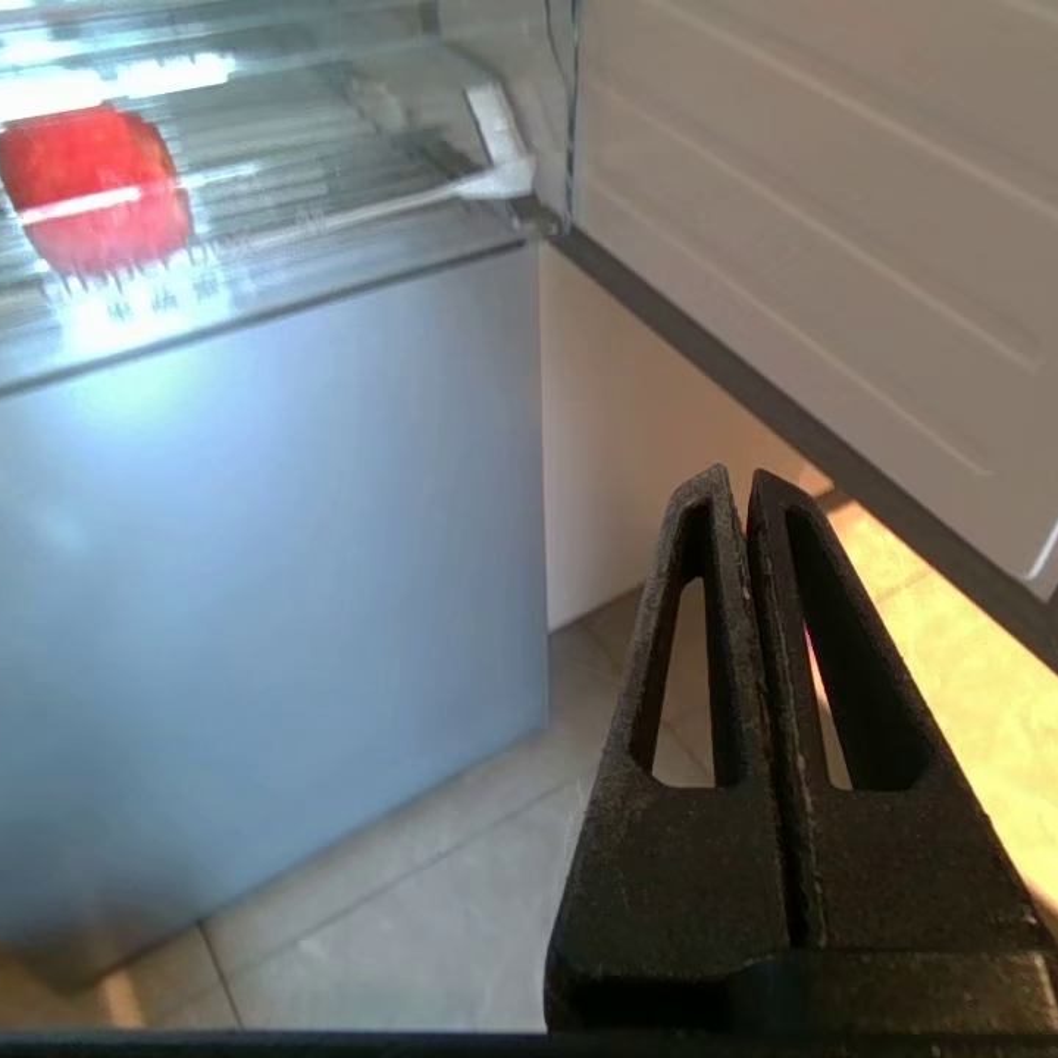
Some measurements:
Any idea how wide the red fruit at (93, 177) is?
1: 8.5 inches
2: 2.8 inches
3: 5.9 inches
4: 4.1 inches
Answer:
2
